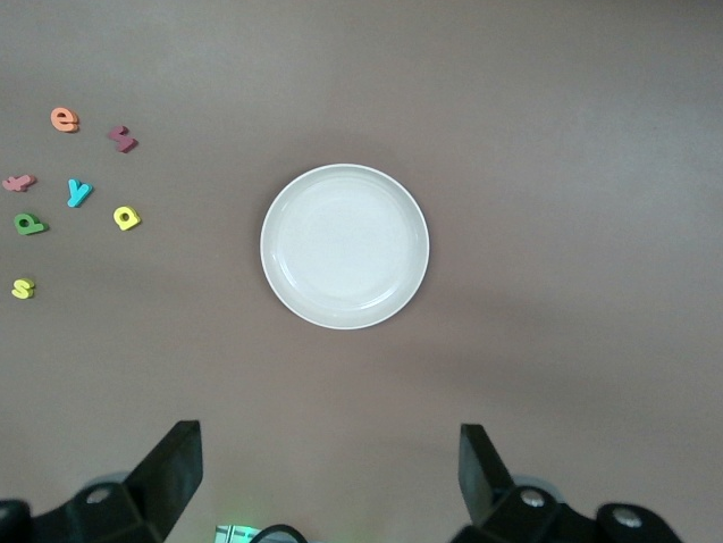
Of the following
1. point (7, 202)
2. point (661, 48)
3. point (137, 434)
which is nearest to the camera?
point (661, 48)

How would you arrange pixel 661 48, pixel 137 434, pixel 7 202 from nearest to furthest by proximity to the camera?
pixel 661 48 → pixel 7 202 → pixel 137 434

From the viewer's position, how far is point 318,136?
1.672 feet

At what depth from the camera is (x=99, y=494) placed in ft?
0.342

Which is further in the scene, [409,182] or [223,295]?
[223,295]

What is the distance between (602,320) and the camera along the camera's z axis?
56.0 cm

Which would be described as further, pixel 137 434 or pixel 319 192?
pixel 137 434

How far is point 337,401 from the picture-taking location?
0.589 m

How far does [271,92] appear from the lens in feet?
1.633

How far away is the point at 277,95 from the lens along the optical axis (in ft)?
1.637

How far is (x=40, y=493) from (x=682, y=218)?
37.07 inches

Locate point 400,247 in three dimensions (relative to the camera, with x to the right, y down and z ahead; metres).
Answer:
(0.047, -0.030, 0.533)

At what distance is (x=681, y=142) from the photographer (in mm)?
508

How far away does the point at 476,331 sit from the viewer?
56.4 cm

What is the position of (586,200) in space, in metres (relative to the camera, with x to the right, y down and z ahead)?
(0.271, -0.086, 0.525)

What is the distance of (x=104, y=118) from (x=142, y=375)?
32.4 cm

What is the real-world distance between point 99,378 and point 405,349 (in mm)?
411

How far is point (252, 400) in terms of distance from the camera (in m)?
0.590

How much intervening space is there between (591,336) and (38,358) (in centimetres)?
72.9

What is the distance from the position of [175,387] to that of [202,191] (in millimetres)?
266

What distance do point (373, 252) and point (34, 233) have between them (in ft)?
1.372

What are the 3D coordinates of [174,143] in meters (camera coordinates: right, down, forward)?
(-0.218, -0.149, 0.512)

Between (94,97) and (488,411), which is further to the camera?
(488,411)
